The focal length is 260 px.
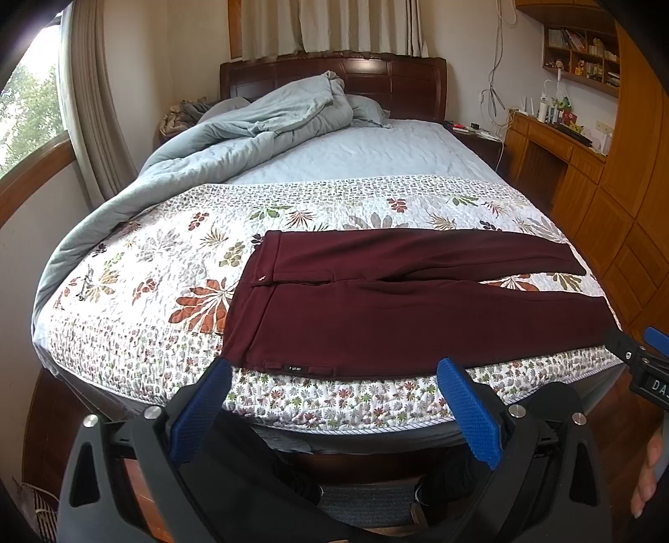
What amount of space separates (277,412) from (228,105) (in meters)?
1.94

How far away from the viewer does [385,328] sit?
399 millimetres

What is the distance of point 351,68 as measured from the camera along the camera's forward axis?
1435 mm

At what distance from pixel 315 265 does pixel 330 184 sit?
451mm

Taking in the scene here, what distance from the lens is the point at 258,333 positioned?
0.39 metres

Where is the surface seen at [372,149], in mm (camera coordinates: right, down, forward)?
(184, -630, 1078)

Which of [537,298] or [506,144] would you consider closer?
[537,298]

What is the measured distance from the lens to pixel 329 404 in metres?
0.34

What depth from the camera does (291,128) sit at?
3.555 ft

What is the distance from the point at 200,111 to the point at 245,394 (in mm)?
2162

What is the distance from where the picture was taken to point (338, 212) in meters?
0.69

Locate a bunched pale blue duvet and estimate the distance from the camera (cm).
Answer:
(259,125), 102.7 cm

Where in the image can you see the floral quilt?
[146, 293]

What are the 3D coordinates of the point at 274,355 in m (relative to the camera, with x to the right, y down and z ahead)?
(-0.087, 0.107, 0.363)

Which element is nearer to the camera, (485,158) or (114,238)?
(114,238)

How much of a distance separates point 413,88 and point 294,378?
2.12 metres

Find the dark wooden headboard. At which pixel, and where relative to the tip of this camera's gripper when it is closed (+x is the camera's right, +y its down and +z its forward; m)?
(376, 84), offset (0.332, -1.557, 1.371)

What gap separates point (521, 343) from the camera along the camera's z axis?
35.5 cm

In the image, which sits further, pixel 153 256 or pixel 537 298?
pixel 153 256

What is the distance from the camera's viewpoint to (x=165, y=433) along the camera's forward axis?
0.207ft
